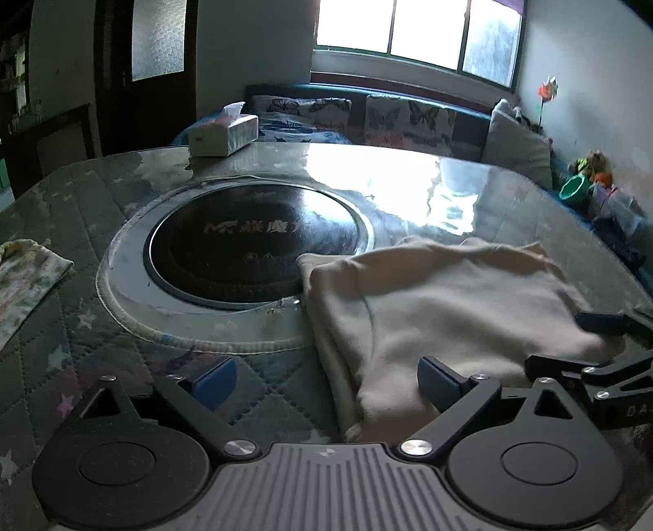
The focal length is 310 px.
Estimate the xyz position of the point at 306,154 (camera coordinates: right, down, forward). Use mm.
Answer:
(-39, -233, 499)

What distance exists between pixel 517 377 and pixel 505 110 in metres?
2.442

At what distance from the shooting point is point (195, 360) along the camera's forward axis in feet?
0.574

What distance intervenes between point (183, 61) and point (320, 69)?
3.718 ft

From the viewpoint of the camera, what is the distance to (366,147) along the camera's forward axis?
1.874 feet

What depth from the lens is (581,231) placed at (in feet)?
1.371

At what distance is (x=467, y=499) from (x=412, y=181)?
0.466m

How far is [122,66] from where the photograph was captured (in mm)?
1490

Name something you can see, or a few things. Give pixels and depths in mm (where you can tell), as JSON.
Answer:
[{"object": "folded cream garment", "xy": [449, 311], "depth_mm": 193}, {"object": "quilted table", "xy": [74, 327], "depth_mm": 175}, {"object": "floral cloth", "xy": [25, 282]}, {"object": "tissue box", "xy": [223, 133], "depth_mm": 437}, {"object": "round black cooktop", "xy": [253, 241], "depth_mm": 284}]

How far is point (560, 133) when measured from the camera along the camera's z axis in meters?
1.744

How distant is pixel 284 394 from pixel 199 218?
23.5 centimetres

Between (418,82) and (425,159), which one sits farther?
(418,82)

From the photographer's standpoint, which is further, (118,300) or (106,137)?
(106,137)

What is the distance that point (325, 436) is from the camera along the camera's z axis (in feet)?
0.483

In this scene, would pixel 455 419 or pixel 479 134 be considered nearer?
pixel 455 419

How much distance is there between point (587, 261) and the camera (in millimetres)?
330

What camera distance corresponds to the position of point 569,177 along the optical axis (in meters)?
1.606

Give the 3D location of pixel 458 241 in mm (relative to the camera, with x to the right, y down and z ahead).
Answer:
(144, -51, 315)
